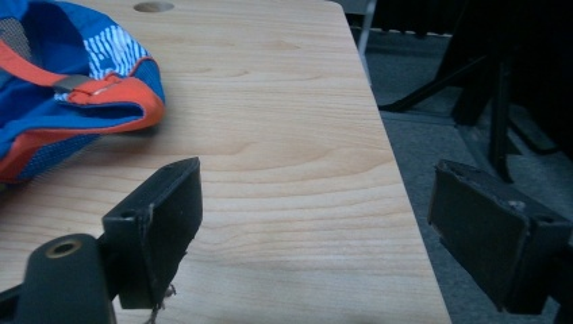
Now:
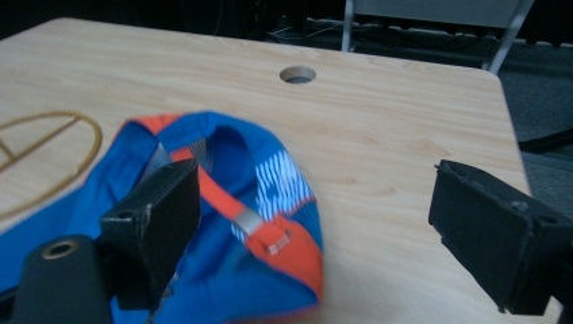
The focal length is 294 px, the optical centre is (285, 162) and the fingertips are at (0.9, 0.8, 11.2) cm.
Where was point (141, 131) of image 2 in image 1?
out of view
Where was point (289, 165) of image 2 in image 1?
[123, 34]
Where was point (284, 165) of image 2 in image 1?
[117, 34]
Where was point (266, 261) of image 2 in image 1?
[89, 101]
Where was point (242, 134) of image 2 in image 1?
[64, 9]
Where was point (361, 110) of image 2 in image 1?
[218, 26]
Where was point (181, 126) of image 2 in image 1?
out of view
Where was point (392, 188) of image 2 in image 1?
[246, 71]
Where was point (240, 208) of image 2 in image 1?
[64, 77]
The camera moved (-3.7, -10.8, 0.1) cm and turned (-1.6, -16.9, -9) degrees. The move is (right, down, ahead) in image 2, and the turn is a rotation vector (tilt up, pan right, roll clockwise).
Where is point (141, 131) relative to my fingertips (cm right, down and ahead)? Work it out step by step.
In image 1: out of view, so can't triangulate
Estimated depth ~ 24.3 cm
Right of the camera = (x - centre x) * depth / focal length = (141 - 285) * 24.3 / 294 = -11.9 cm
Down from the camera = (y - centre y) * depth / focal length = (131 - 162) * 24.3 / 294 = -2.6 cm
Offset = (right, down, depth) - fingertips = (-11.9, -2.6, 24.3) - (0.9, 0.8, 11.2) = (-12.8, -3.4, 13.1) cm
Between the fingers? no
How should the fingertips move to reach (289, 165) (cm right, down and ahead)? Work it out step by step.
In image 1: (123, 34)
Lens distortion: small
Corrected for the turn = (123, 34) rotated by (1.6, 16.9, 9) degrees = (241, 22)
Parallax in y = 22 - 165 = -143 px
Pixels from centre = 22 - 162 = -140 px
Depth = (focal length * move down - pixels from centre * move ahead) / parallax = (294 * (-10.8) - (-140) * 0.1) / (-143) = (-3175.2 - (-14)) / (-143) = -3161.2 / (-143) = 22.1 cm
Right of the camera = (x - centre x) * depth / focal length = (289 - 285) * 22.1 / 294 = 0.3 cm
Down from the camera = (y - centre y) * depth / focal length = (165 - 162) * 22.1 / 294 = 0.2 cm
Offset = (right, down, depth) - fingertips = (0.3, 0.2, 22.1) - (0.9, 0.8, 11.2) = (-0.6, -0.6, 10.9) cm
Between the fingers? no
